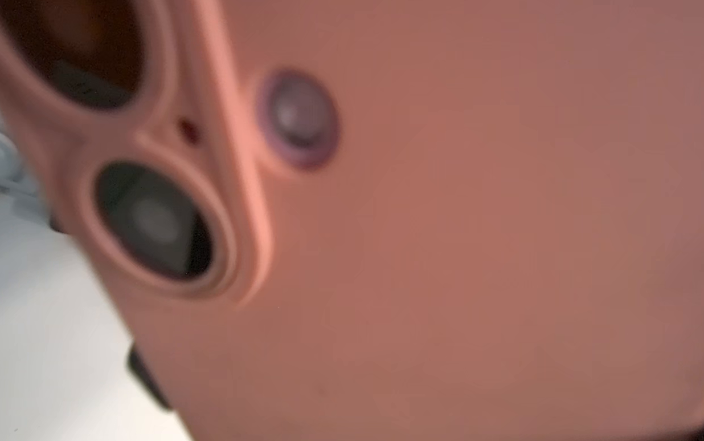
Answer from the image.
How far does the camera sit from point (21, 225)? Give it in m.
It's about 0.321 m away.

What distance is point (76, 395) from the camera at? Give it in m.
It's about 0.265 m away.

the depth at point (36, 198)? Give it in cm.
34.1 cm.

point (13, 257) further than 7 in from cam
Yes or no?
yes

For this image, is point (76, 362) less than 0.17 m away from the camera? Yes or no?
no

